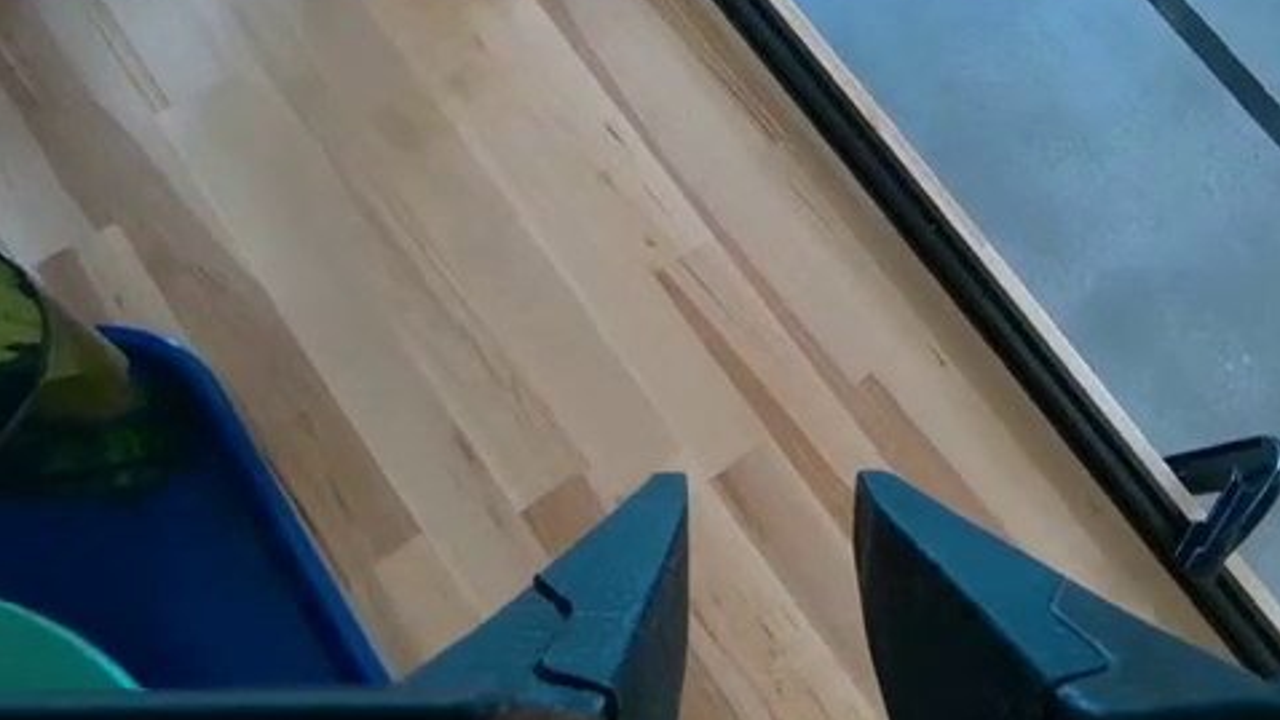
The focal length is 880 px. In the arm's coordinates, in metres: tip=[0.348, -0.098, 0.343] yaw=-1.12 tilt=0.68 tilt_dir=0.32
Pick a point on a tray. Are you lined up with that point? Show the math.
Tray: at (180, 574)
Spot straight below the gripper: (640, 608)
Offset right in the image ≈ -0.222 m
Offset up in the image ≈ 0.012 m
Image right, in the arm's axes = (cos(yaw), sin(yaw)) = (cos(-1.12), sin(-1.12)) = (0.436, -0.900)
Image up, in the arm's axes = (-sin(yaw), cos(yaw)) = (0.900, 0.436)
Move = offset right × image right + offset up × image up = -0.222 × (0.436, -0.900) + 0.012 × (0.900, 0.436) = (-0.086, 0.205) m
Goal = tip + move = (0.348, -0.098) + (-0.086, 0.205) = (0.262, 0.107) m
Length of the move = √((-0.086)² + 0.205²) = 0.222 m
Lined up (within 0.02 m)? 0.222 ≥ 0.02, so no
